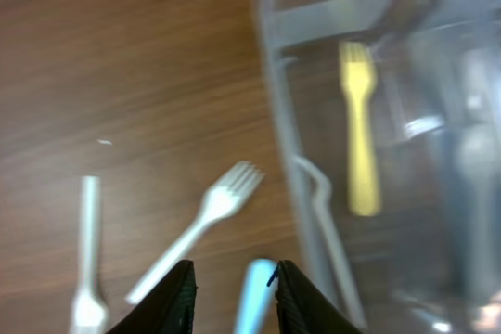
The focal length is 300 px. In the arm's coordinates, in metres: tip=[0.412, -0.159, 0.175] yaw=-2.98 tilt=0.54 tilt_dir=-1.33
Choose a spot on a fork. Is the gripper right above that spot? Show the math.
Fork: at (226, 195)
Going straight down, the gripper lands at: (246, 220)
Gap right in the image ≈ -0.019 m
Gap up in the image ≈ 0.022 m
Image right, in the arm's axes = (cos(yaw), sin(yaw)) = (cos(-2.98), sin(-2.98)) = (-0.987, -0.161)
Image up, in the arm's axes = (-sin(yaw), cos(yaw)) = (0.161, -0.987)
Move = gap right × image right + gap up × image up = -0.019 × (-0.987, -0.161) + 0.022 × (0.161, -0.987) = (0.022, -0.019) m
Goal = tip + move = (0.412, -0.159) + (0.022, -0.019) = (0.434, -0.178) m
Length of the move = √(0.022² + (-0.019)²) = 0.029 m
Lined up (within 0.02 m)? 0.029 ≥ 0.02, so no
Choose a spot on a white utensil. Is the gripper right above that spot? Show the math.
White utensil: at (88, 309)
Going straight down, the gripper lands at: (246, 220)
Gap right in the image ≈ -0.146 m
Gap up in the image ≈ -0.085 m
Image right, in the arm's axes = (cos(yaw), sin(yaw)) = (cos(-2.98), sin(-2.98)) = (-0.987, -0.161)
Image up, in the arm's axes = (-sin(yaw), cos(yaw)) = (0.161, -0.987)
Move = gap right × image right + gap up × image up = -0.146 × (-0.987, -0.161) + (-0.085) × (0.161, -0.987) = (0.130, 0.107) m
Goal = tip + move = (0.412, -0.159) + (0.130, 0.107) = (0.542, -0.052) m
Length of the move = √(0.130² + 0.107²) = 0.168 m
Lined up (within 0.02 m)? 0.168 ≥ 0.02, so no
